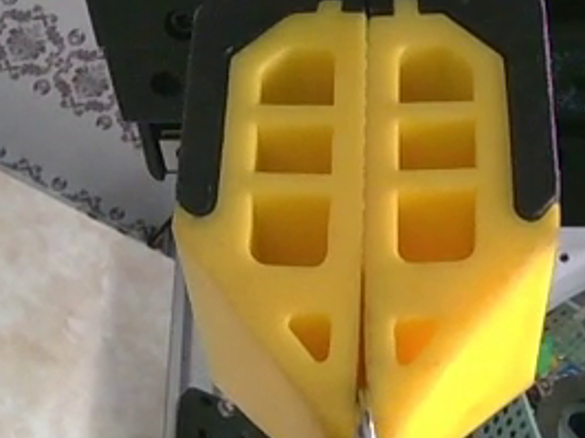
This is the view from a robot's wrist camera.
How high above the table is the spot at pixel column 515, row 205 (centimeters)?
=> 40.1
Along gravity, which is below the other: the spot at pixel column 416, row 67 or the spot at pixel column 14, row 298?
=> spot at pixel column 14, row 298
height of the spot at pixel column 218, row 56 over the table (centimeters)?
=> 38.5
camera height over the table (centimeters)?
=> 43.5
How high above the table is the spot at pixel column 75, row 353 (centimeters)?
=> 0.0
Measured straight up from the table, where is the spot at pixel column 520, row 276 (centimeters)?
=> 39.7
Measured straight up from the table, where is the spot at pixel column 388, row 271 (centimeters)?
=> 38.7
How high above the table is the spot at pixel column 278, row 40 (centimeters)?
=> 39.2
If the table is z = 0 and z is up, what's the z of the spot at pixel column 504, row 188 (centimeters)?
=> 40.2
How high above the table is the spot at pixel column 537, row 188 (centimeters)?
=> 40.4
